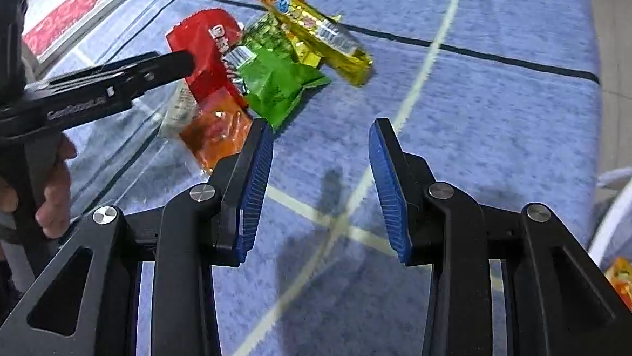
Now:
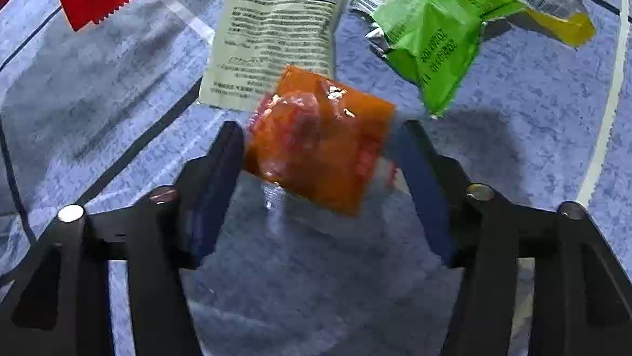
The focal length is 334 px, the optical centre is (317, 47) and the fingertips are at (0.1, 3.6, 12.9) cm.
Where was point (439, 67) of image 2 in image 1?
[273, 108]
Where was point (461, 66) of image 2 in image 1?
[287, 108]
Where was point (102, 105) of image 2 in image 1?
[97, 159]
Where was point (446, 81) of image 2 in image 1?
[277, 119]
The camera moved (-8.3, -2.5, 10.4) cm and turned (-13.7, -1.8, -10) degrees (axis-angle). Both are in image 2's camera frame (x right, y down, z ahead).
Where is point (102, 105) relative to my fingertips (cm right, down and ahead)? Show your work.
Match in image 1: (97, 159)
Lens distortion: too large to triangulate
Estimated depth ≈ 14.9 cm
Right of the camera ≈ -11.5 cm
Down from the camera ≈ 3.1 cm
From the fingertips = (right, down, depth) - fingertips = (-11.5, 3.1, 14.9) - (0.1, 3.6, 12.9) = (-11.6, -0.5, 2.0) cm
Between the fingers? no
